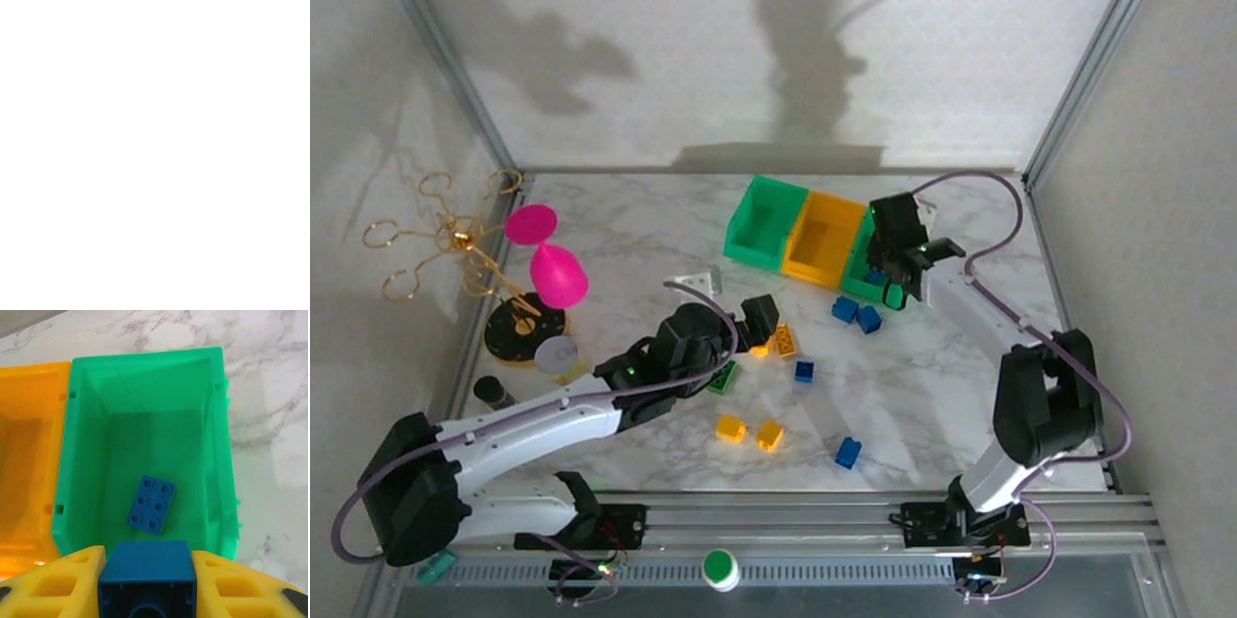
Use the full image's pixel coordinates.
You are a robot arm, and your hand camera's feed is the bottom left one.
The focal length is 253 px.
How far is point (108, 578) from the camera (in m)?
0.07
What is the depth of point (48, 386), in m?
0.23
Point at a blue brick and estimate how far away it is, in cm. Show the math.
Position in the image: (146, 572)
Opposite edges: (99, 579), (196, 579)
Size in pixels = 196 - 99 = 97 px
Actual size ≈ 2.8 cm
Distance = focal length * actual size / size in pixels = 253 * 2.8 / 97 = 7.3 cm
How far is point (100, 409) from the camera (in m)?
0.25
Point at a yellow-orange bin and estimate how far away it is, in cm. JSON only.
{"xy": [6, 394], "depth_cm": 24.1}
